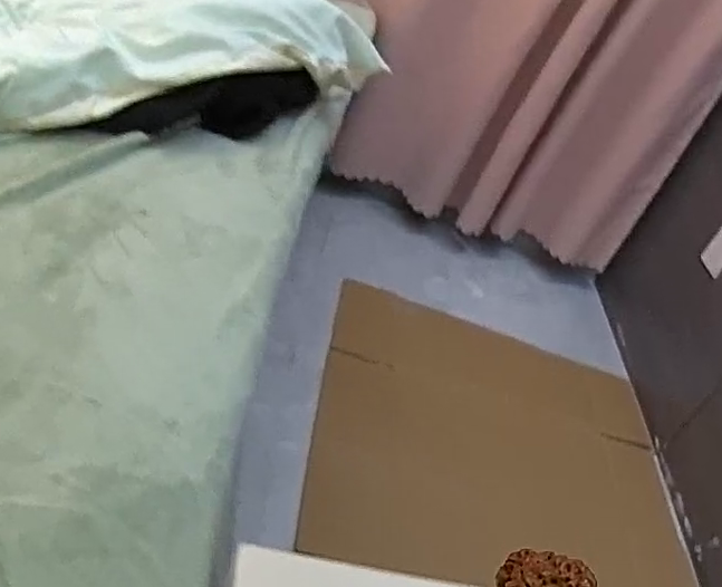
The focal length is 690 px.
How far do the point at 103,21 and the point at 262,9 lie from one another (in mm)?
171

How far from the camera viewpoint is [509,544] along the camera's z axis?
0.95 metres

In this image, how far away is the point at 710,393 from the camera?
3.817ft

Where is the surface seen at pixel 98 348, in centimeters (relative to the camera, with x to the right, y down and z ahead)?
(-15.1, 2.2, 37.6)

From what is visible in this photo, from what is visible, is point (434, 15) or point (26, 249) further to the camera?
point (434, 15)

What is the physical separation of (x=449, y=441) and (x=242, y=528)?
0.40 m

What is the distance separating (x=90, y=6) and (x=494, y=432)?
925 mm

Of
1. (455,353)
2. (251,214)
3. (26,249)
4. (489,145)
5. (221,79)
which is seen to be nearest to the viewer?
(26,249)

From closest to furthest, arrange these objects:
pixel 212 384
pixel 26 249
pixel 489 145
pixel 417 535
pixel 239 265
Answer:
1. pixel 212 384
2. pixel 26 249
3. pixel 239 265
4. pixel 417 535
5. pixel 489 145

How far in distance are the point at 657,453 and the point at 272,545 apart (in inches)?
32.58

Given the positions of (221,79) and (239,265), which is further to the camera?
(221,79)

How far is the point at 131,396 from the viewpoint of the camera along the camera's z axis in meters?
0.35

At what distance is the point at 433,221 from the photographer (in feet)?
5.76

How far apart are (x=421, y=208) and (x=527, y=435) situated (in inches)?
27.18

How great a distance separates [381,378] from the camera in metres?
1.18

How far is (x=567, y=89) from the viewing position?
149.2 cm

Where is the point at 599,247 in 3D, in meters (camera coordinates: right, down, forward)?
(0.606, -0.135, 1.717)

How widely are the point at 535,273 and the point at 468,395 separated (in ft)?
2.06

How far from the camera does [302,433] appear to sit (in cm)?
101.0

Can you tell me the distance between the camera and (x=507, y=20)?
1.42m

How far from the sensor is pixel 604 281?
1.77 meters

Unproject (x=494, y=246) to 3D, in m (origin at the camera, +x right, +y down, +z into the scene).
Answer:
(0.343, -0.127, 1.787)

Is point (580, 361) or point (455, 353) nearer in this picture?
point (455, 353)
